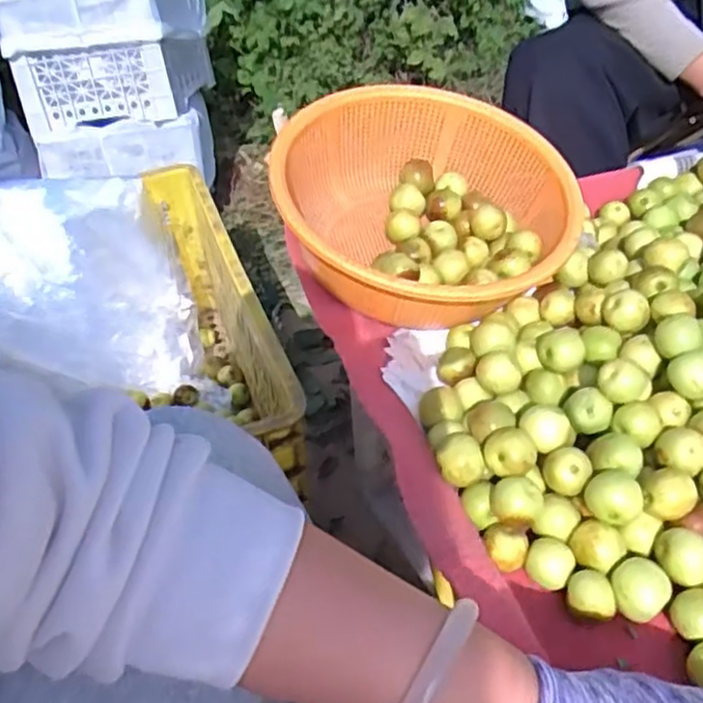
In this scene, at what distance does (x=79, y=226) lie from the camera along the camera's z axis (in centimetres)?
105.6

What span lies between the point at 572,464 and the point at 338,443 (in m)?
0.56

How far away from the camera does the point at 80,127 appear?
1393 mm

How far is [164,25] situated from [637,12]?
792mm

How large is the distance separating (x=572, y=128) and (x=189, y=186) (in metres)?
0.53

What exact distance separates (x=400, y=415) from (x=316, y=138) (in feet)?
0.99

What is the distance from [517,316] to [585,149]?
16.69 inches

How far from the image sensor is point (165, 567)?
288 mm

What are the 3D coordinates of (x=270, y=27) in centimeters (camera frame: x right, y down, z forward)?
(-19.9, -79.8, 180.4)

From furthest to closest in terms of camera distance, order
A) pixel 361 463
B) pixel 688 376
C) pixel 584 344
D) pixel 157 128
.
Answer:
pixel 157 128 > pixel 361 463 > pixel 584 344 > pixel 688 376

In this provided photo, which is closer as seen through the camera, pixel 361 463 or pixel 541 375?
pixel 541 375

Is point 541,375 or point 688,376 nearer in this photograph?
point 688,376

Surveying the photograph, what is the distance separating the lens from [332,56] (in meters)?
2.02

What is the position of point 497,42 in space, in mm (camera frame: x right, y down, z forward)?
(395, -832, 1976)

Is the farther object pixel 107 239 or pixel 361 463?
pixel 107 239

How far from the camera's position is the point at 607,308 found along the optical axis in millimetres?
578

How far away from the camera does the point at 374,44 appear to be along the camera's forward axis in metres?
2.02

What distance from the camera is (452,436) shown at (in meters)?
0.51

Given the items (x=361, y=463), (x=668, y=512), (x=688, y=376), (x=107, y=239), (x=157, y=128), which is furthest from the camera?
(x=157, y=128)

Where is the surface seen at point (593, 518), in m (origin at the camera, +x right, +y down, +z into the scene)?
(0.158, 0.109, 0.480)

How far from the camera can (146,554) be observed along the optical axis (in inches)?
11.23

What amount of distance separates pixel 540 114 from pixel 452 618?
2.471ft

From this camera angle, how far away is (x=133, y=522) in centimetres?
28.6
